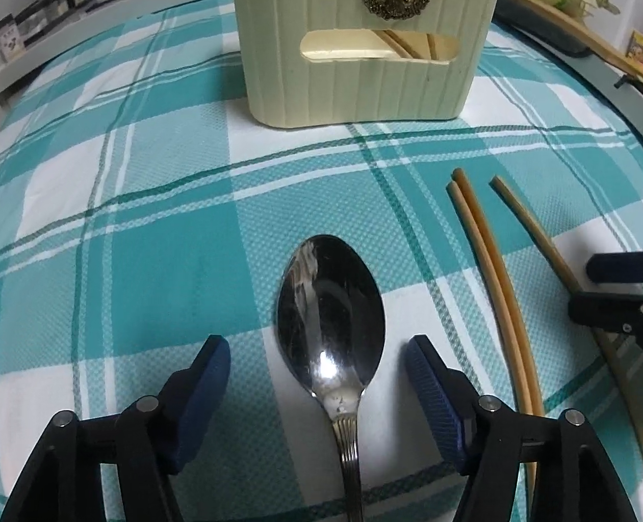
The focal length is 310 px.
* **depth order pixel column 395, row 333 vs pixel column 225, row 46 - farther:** pixel column 225, row 46
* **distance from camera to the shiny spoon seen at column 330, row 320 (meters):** 0.109
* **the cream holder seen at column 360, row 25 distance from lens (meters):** 0.129
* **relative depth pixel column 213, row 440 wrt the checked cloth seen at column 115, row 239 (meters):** -0.043
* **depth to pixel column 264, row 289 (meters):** 0.131
